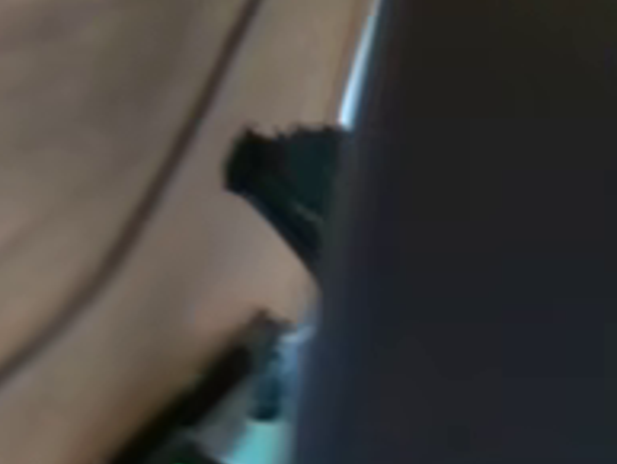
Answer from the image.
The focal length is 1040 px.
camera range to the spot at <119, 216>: 19 inches.
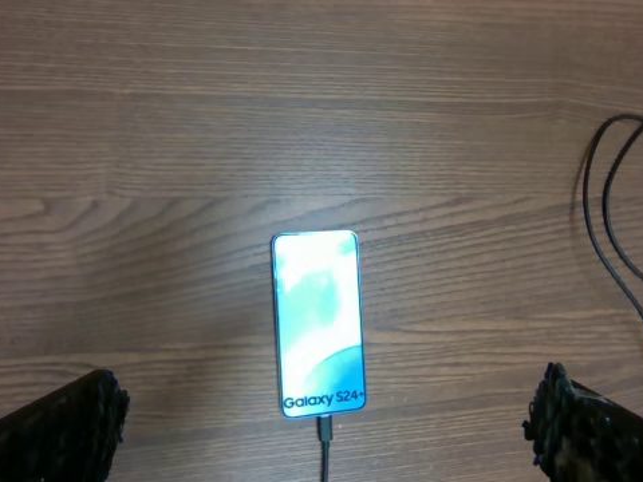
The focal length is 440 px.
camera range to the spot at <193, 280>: 14 inches.
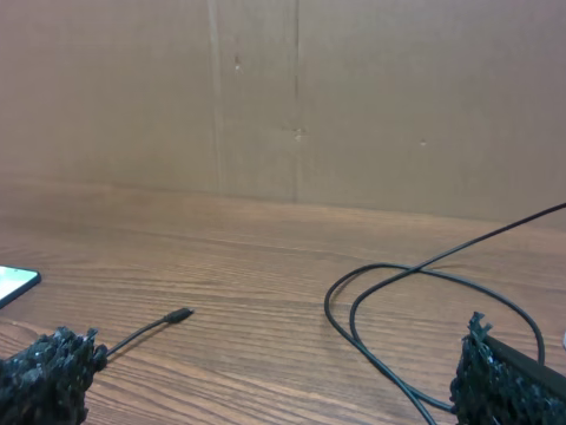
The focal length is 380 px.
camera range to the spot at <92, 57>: 27 inches.
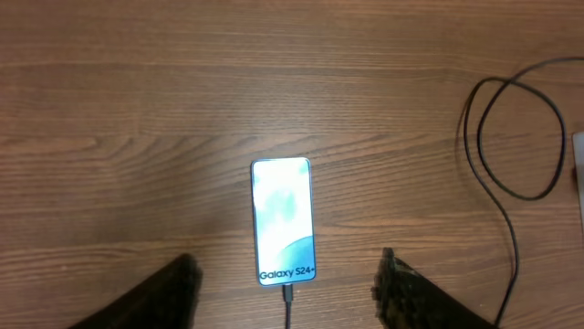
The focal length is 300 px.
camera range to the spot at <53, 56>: 13 inches.
